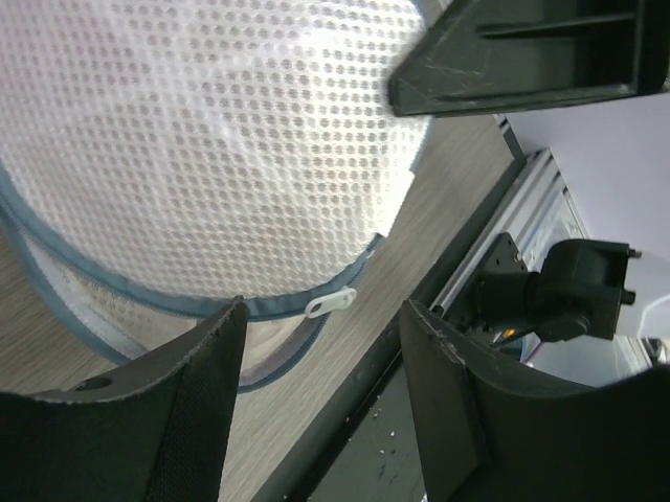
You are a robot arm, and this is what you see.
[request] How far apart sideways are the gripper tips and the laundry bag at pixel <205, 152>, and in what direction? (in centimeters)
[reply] Left by 3.3 centimeters.
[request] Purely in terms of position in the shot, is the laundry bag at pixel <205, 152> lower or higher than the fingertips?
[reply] Higher.
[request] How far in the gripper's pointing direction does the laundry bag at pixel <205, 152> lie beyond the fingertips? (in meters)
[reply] 0.015 meters.
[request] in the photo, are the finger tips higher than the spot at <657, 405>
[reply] Yes.
